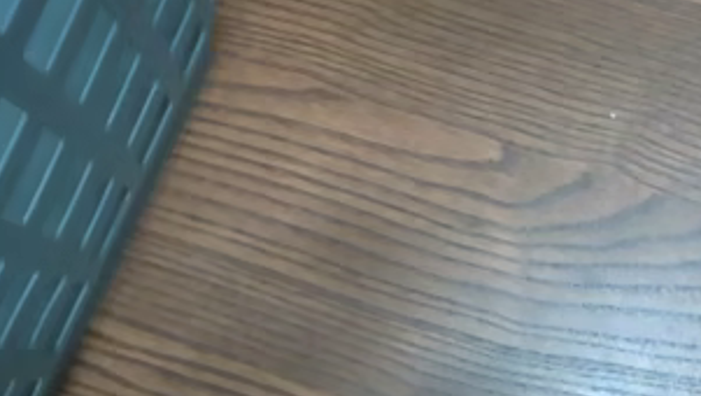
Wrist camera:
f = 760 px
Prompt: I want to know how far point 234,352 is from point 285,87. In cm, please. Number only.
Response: 11.6

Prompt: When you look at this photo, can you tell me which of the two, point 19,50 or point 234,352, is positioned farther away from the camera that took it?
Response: point 234,352

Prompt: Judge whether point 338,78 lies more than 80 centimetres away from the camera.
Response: No

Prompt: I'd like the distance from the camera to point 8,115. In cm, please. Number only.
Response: 19.0

